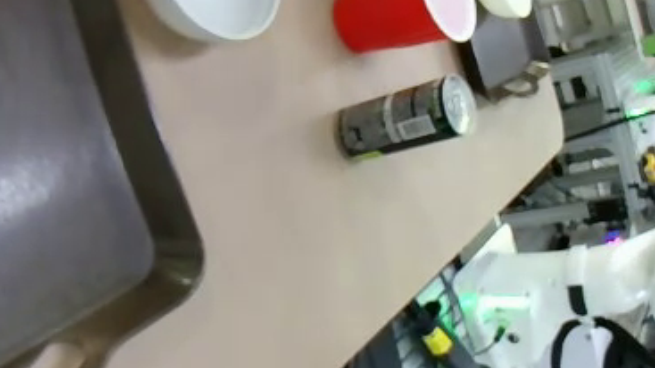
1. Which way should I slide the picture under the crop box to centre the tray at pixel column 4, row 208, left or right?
right
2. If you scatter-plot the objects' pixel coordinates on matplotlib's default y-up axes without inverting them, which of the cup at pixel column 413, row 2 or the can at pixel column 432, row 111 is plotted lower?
the cup
